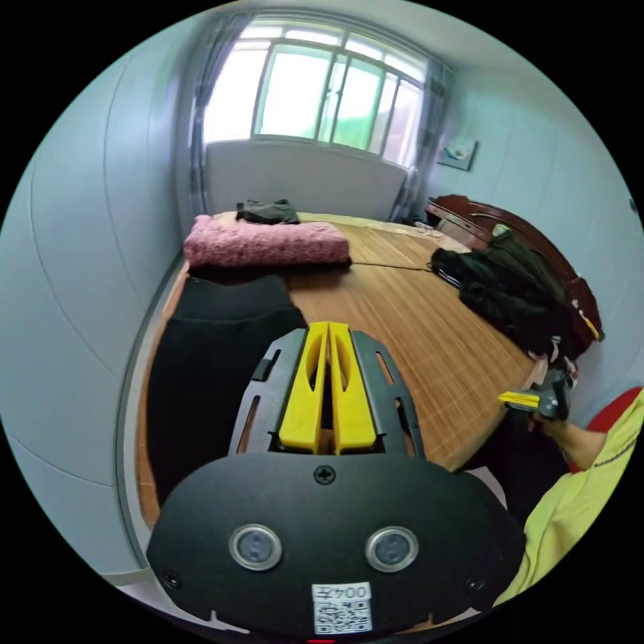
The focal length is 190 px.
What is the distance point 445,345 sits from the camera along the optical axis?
564 mm

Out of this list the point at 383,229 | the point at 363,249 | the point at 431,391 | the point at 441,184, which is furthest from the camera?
the point at 441,184

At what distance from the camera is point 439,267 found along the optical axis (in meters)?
0.99

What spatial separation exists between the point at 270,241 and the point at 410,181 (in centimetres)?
282.3

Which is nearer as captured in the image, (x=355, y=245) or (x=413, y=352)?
(x=413, y=352)

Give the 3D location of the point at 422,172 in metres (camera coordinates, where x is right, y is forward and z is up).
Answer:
(1.506, 2.025, 2.364)

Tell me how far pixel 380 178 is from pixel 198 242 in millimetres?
2662

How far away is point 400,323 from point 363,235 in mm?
890

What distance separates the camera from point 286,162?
5.568 ft

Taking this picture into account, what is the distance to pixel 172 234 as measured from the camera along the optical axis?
68.22 inches

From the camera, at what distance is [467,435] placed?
1.118 ft

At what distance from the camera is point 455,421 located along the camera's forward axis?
1.211ft

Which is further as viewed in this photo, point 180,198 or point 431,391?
point 180,198

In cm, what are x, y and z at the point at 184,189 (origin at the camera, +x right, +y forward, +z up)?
(-170.3, 154.8, 170.7)

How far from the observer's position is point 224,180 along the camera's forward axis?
166.3 centimetres

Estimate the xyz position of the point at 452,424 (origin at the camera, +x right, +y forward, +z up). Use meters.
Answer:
(0.316, 0.363, -0.235)

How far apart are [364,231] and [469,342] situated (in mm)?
1097

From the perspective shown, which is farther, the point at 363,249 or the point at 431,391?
the point at 363,249

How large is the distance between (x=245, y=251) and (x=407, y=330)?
60.4 centimetres

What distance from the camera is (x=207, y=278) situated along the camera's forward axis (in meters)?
0.56

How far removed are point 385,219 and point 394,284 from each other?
2.43 meters

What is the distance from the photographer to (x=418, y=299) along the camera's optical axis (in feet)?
2.42

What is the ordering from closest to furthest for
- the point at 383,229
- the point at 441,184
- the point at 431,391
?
the point at 431,391
the point at 383,229
the point at 441,184
